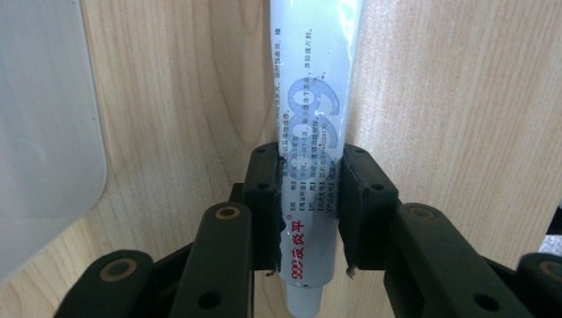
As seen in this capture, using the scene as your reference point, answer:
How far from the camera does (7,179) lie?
111 millimetres

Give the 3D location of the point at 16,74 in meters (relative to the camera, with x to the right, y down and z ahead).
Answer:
(-0.090, -0.029, 0.097)

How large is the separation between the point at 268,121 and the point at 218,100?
0.063ft

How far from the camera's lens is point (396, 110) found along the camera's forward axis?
0.10 m

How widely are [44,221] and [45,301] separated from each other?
0.147 feet

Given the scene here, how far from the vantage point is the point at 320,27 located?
0.07 m

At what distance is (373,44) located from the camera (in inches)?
3.71

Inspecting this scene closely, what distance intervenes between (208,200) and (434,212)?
80mm

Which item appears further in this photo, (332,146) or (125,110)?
(125,110)

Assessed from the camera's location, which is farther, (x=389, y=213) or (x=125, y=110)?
(x=125, y=110)

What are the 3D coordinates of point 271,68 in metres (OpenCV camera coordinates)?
(-0.003, -0.031, 0.097)

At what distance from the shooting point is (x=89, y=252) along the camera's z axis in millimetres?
124

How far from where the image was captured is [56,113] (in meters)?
0.10

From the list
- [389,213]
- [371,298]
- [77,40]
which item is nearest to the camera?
[389,213]

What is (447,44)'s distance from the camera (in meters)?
0.09

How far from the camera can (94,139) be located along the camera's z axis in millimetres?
105

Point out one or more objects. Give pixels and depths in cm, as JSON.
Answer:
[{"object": "white ointment tube", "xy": [312, 119], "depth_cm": 7.7}]

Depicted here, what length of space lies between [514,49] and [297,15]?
78mm
